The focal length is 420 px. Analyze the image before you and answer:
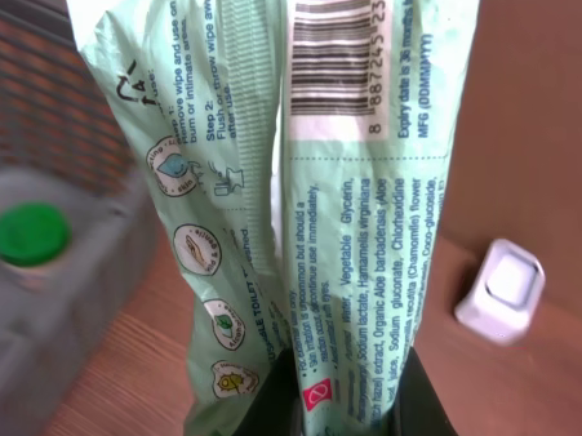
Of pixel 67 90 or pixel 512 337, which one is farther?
pixel 512 337

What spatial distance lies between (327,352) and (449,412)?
569 mm

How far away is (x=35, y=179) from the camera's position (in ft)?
1.817

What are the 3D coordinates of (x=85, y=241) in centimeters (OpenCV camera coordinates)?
(-12.7, 1.5, 27.0)

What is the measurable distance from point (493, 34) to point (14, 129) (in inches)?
22.55

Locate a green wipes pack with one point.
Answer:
(346, 212)

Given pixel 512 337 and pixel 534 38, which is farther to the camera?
pixel 512 337

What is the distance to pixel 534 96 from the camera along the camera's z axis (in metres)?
0.502

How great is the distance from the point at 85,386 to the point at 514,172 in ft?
2.007

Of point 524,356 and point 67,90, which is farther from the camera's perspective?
point 524,356

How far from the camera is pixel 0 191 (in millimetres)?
538

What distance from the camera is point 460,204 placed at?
668 millimetres

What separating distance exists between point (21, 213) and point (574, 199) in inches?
26.96

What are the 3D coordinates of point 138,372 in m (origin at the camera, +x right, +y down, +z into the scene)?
(-0.173, 0.177, 0.490)

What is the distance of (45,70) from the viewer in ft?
1.408

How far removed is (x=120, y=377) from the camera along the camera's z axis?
1.585 ft

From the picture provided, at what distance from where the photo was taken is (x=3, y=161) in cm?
54.0

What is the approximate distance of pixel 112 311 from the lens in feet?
1.505
